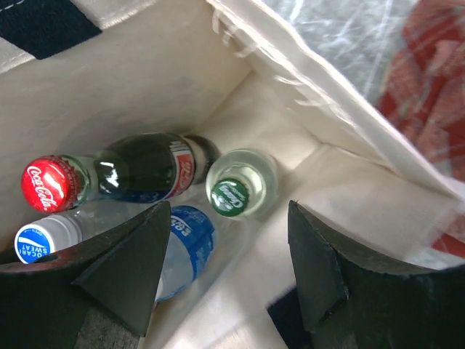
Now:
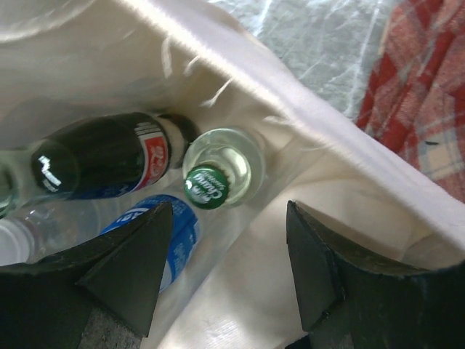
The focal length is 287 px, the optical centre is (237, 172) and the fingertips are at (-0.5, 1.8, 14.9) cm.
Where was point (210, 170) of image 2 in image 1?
[233, 183]
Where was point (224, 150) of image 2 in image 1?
[243, 168]
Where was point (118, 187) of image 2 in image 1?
[151, 195]
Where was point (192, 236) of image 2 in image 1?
[210, 243]
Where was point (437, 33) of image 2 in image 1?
[432, 77]
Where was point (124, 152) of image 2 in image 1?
[160, 165]
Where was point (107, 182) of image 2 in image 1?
[145, 189]
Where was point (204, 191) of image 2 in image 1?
[227, 201]
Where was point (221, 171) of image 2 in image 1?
[243, 185]
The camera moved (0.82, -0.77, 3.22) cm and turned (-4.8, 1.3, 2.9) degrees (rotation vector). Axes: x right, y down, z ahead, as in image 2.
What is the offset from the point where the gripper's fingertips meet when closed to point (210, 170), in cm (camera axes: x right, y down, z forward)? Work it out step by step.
In image 1: (233, 183)
Lens distortion: small
Corrected for the turn = (233, 183) rotated by (4.8, -1.3, -2.9) degrees = (226, 159)
Shift in x = 226 - 210 = 16 px
Pixels from centre = 226 - 237 = -11 px
Depth = (focal length * move right - pixels from centre * move ahead) / shift = (287 * 0.82 - (-11) * 3.22) / 16 = (235.34 - (-35.42)) / 16 = 270.76 / 16 = 16.9 cm
Right of the camera = (x - centre x) * depth / focal length = (210 - 237) * 16.9 / 287 = -1.6 cm
Down from the camera = (y - centre y) * depth / focal length = (170 - 172) * 16.9 / 287 = -0.1 cm
Offset = (right, down, depth) - fingertips = (-1.6, -0.1, 16.9) - (-0.5, 1.8, 14.9) = (-1.1, -1.9, 2.0) cm
Is that point where the fingertips would close? no
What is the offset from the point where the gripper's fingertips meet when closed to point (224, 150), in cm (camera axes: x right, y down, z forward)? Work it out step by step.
In image 1: (243, 168)
Lens distortion: small, but there's too little parallax to triangulate reliably
Depth ≈ 20.1 cm
Right of the camera = (x - centre x) * depth / focal length = (224 - 237) * 20.1 / 287 = -0.9 cm
Down from the camera = (y - centre y) * depth / focal length = (150 - 172) * 20.1 / 287 = -1.5 cm
Offset = (right, down, depth) - fingertips = (-0.9, -1.5, 20.1) - (-0.5, 1.8, 14.9) = (-0.4, -3.3, 5.2) cm
Is that point where the fingertips would close? no
